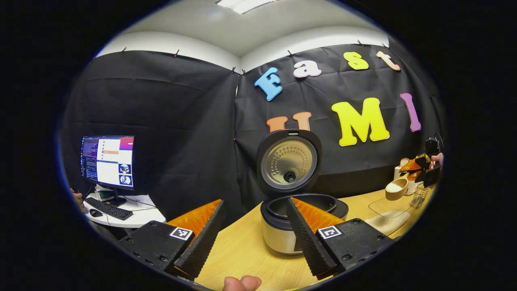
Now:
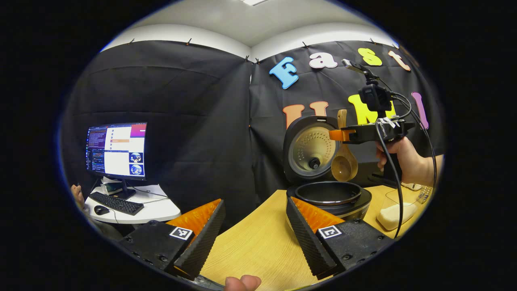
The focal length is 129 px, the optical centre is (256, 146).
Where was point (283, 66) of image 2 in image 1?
[268, 77]
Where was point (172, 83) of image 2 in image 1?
[160, 97]
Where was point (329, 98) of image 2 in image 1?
[312, 108]
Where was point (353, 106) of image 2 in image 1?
[337, 114]
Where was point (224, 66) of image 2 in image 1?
[210, 79]
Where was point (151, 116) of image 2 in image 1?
[139, 129]
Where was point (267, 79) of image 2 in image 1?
[252, 91]
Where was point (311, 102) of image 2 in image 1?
[294, 113]
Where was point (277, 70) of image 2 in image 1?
[262, 81]
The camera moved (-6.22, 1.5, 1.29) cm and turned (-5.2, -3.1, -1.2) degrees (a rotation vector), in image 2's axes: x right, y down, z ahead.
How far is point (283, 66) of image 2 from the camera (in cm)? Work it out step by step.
In image 1: (268, 77)
Lens distortion: too large to triangulate
Depth by eye ≈ 89.0 cm
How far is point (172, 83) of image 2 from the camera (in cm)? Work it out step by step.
In image 1: (160, 97)
Lens distortion: too large to triangulate
Depth by eye ≈ 60.4 cm
